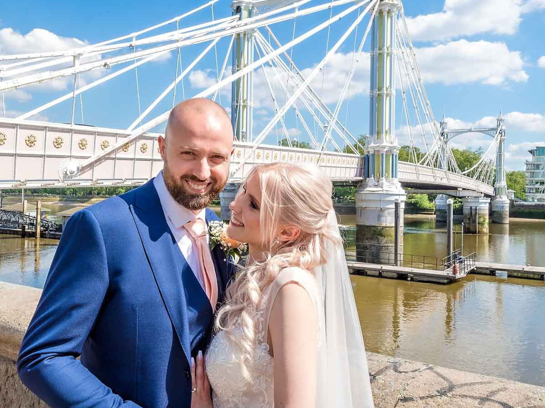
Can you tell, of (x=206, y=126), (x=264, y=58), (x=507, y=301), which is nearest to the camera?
(x=206, y=126)

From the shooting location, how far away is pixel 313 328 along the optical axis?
108cm

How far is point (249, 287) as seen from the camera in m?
1.17

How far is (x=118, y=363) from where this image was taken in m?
1.12

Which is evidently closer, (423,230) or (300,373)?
(300,373)

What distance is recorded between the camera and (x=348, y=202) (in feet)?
189

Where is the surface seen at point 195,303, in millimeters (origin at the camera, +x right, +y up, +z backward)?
(-185, -238, -1206)

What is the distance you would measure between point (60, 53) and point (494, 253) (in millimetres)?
23268

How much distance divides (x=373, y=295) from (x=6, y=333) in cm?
1544

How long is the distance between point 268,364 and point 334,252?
1.12 feet

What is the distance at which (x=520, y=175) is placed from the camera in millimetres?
79647

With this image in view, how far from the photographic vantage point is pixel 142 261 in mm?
1133

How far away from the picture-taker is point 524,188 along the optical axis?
80256mm

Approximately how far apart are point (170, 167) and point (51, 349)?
1.64 ft

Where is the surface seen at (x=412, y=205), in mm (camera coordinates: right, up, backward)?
(16526, -85, -60955)

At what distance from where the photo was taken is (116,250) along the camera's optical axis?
3.63ft

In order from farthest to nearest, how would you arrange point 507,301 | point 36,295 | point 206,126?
point 507,301
point 36,295
point 206,126

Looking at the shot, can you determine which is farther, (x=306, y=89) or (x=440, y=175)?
(x=440, y=175)

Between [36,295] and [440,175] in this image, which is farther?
[440,175]

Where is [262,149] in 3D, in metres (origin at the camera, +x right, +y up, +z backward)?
(-0.39, 1.92, -17.72)

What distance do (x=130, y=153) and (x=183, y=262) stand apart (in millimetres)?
13012

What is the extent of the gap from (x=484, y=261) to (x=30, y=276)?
18.7m

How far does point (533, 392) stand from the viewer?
1.28 m
